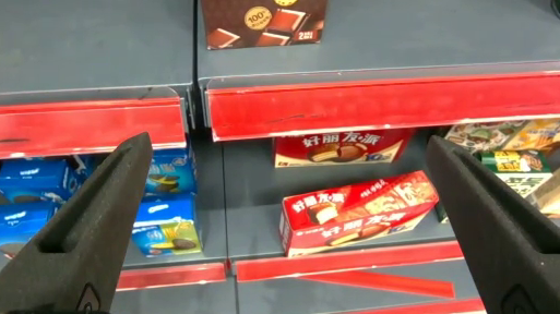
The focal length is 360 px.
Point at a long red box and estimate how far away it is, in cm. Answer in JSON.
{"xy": [361, 212], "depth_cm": 56.6}
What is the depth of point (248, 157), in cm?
74.0
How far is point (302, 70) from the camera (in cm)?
30.3
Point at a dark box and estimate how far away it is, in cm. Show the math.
Location: (262, 0)
Opposite edges: (201, 5), (326, 5)
Span in the image = 326 - 201 = 125 px
True span ≈ 10.3 cm
Depth = focal length × true span / span in the image = 360 × 10.3 / 125 = 29.7 cm
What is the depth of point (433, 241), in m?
0.65
